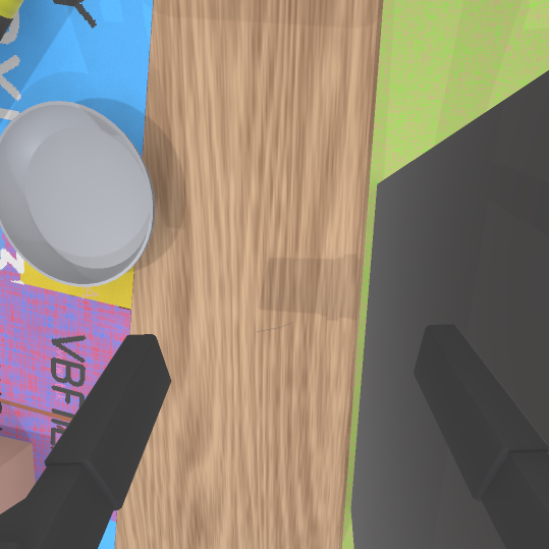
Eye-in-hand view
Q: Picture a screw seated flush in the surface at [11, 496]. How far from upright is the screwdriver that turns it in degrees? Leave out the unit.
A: 90
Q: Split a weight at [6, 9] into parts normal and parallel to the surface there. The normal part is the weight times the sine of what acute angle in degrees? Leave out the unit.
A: 26
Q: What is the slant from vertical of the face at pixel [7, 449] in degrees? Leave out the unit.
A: 0
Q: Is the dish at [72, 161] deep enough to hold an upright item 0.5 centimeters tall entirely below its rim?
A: Yes.
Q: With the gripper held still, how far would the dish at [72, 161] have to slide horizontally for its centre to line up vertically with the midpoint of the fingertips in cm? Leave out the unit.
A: 11.6
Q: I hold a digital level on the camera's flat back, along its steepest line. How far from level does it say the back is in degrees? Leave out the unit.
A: 14
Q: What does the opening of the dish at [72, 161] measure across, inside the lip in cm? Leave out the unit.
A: 7.7
